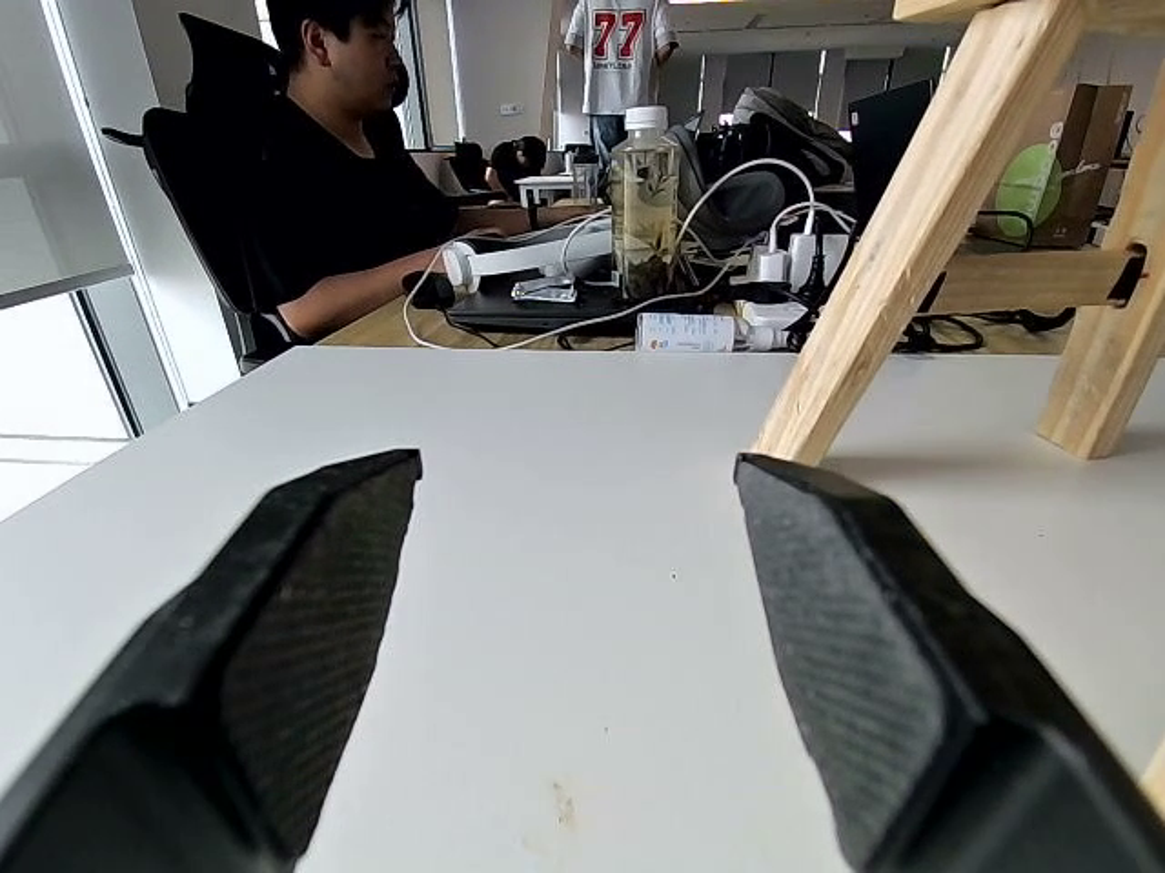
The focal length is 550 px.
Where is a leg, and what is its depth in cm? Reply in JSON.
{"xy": [1016, 46], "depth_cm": 19.6}
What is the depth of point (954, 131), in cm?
21.9
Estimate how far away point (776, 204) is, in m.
0.644
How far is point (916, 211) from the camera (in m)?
0.232
